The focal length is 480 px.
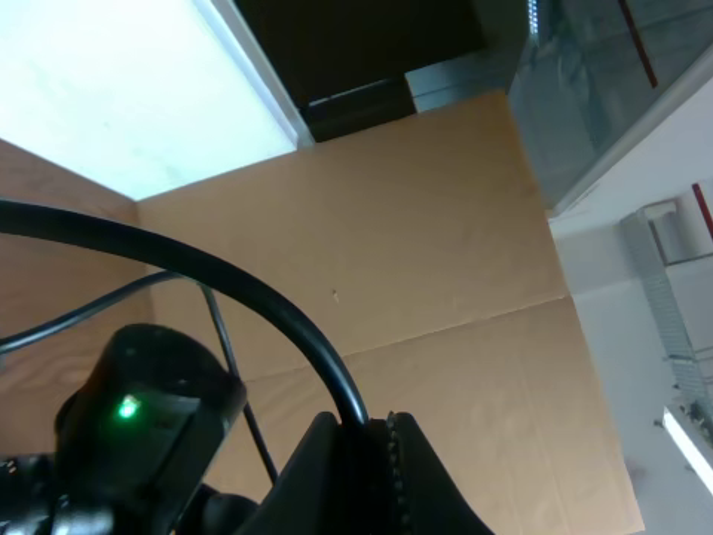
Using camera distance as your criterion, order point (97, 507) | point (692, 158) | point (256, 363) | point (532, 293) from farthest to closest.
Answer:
point (692, 158), point (256, 363), point (532, 293), point (97, 507)

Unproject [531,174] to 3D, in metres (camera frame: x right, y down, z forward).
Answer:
(0.317, -0.169, 0.869)

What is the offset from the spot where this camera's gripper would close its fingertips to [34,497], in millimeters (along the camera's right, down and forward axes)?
(-143, 68, 119)

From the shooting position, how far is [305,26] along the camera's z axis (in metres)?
0.72

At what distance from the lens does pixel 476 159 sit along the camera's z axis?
88.8 centimetres

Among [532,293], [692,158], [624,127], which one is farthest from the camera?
[692,158]

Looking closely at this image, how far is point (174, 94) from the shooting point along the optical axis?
2.203ft

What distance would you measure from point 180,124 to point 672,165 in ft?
6.63

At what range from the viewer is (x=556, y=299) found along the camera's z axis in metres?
0.84

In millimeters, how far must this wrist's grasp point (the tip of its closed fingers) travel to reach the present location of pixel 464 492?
831

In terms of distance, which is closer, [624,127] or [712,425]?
[624,127]

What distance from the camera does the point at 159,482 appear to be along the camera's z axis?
0.22m

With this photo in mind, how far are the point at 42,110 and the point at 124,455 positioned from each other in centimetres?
60.7

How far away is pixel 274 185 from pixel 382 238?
24.0 centimetres

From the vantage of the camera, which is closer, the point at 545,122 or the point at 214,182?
the point at 214,182

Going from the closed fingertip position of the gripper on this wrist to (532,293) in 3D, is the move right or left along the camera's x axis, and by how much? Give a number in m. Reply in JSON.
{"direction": "right", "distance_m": 0.312}

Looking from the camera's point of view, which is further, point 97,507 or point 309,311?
point 309,311

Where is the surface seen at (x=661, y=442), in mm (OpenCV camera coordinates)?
(2039, 1166, 3152)

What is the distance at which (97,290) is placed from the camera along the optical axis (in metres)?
0.81

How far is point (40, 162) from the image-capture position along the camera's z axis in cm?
75.0

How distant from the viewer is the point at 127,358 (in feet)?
0.71

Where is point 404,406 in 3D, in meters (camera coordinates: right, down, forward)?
(0.087, 0.248, 0.862)

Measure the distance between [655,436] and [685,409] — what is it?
0.26 meters

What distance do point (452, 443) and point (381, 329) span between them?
0.23 metres

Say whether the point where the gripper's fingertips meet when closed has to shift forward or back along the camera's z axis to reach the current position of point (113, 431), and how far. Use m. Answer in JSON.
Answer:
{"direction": "forward", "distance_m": 0.111}

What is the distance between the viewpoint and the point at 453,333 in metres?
0.86

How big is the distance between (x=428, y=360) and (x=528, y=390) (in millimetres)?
178
